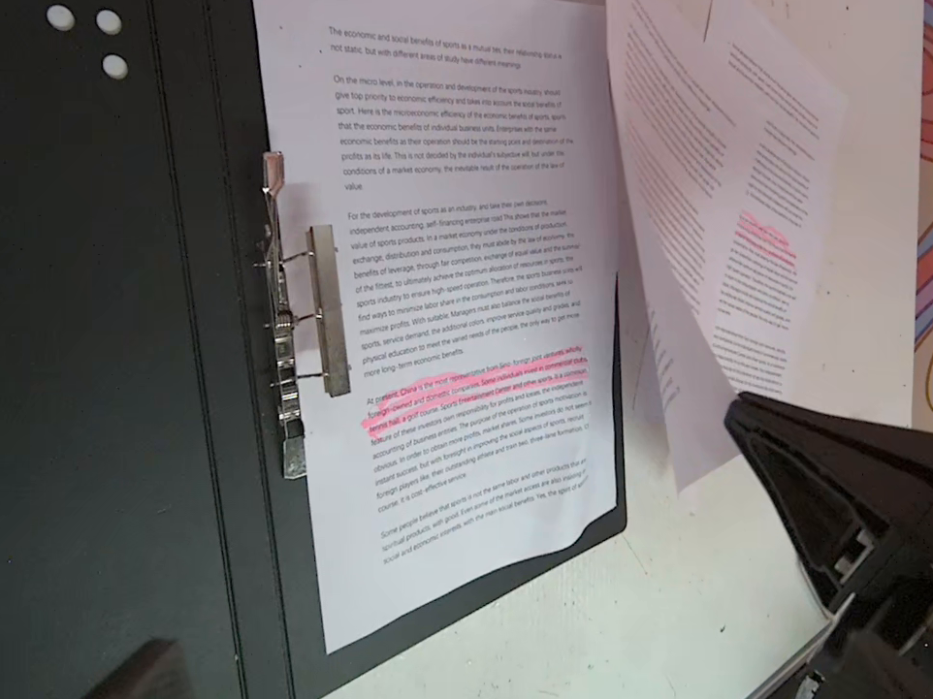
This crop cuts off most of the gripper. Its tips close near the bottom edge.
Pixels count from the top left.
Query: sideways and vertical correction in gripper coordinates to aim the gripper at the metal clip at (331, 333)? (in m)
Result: left 0.068 m / down 0.042 m
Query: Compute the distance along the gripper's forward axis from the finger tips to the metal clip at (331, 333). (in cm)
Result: 18.2 cm
